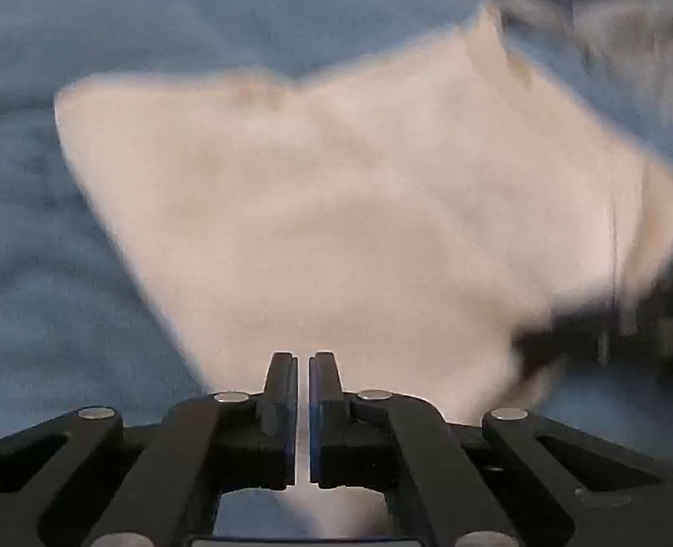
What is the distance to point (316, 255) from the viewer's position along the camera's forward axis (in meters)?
0.229

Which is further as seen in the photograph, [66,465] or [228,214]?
[228,214]

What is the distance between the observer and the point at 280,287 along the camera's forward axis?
0.708ft

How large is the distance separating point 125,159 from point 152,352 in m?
0.079

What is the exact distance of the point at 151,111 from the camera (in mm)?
246

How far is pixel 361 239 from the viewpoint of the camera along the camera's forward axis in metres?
0.241

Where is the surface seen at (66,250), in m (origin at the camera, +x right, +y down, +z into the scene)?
(-0.108, -0.008, 0.232)

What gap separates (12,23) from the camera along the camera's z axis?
13.85 inches

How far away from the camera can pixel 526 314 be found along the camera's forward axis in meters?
0.240

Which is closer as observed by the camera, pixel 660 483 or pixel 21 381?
pixel 660 483

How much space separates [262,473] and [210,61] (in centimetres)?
30.9

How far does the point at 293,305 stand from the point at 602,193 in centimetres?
19.2

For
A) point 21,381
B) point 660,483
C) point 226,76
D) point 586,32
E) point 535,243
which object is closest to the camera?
point 660,483

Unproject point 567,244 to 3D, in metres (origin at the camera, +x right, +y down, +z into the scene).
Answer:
(0.109, -0.012, 0.277)

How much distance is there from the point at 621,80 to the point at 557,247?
1.064 feet

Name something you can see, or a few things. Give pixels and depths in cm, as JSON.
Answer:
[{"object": "cream sweater", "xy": [375, 218], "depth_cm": 25.2}]

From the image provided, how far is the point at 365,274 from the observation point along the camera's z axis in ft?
0.756

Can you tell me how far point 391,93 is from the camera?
1.094 feet
